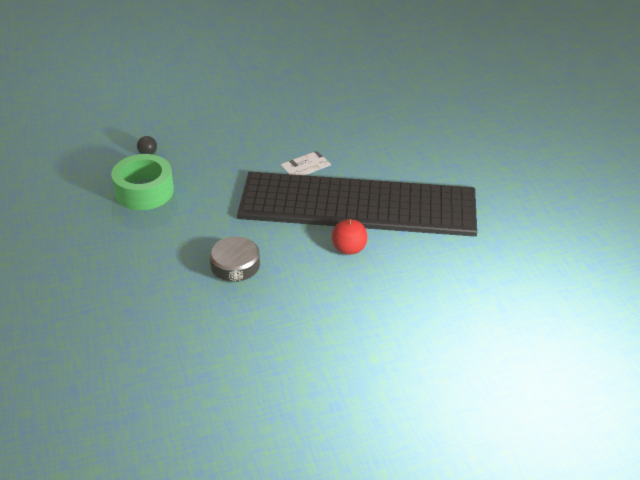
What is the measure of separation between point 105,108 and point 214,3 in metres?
0.519

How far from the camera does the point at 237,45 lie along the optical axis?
209.8 centimetres

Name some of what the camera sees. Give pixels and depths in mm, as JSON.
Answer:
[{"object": "keyboard", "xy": [359, 203], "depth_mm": 1638}, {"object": "can", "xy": [234, 259], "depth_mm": 1494}]

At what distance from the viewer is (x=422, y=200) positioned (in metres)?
1.646

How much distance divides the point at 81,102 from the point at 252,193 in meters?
0.506

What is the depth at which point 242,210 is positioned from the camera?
1.623 m

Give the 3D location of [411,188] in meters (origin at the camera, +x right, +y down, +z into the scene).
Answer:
(0.172, -0.097, 1.673)

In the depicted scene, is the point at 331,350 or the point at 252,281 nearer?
the point at 331,350

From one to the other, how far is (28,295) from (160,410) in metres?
0.342

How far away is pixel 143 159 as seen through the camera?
168.0 centimetres

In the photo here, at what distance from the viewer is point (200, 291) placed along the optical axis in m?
1.486

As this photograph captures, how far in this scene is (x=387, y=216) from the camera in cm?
161.1

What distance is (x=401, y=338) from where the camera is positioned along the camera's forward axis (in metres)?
1.413

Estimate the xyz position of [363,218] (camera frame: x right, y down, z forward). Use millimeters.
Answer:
(78, -39, 1606)

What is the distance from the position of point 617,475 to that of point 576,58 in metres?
1.142

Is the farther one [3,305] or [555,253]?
[555,253]

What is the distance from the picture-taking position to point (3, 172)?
1722 mm

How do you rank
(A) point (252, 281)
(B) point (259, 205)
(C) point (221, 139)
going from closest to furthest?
(A) point (252, 281)
(B) point (259, 205)
(C) point (221, 139)
